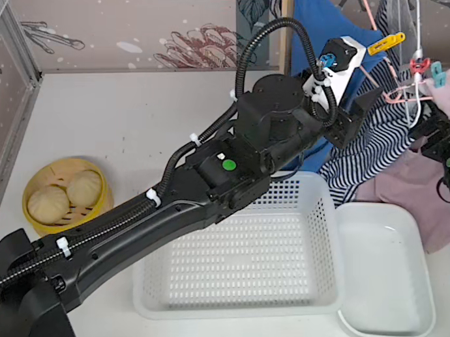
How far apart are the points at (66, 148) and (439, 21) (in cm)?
97.1
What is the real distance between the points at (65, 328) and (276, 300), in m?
0.501
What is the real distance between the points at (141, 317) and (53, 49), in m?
0.755
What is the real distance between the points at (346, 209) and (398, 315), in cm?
20.3
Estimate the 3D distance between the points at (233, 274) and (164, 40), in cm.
62.3
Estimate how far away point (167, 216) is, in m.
0.486
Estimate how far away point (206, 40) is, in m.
1.232
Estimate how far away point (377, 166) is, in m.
0.859
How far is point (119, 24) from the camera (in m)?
1.185
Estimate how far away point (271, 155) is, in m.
0.556
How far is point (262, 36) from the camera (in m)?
0.469
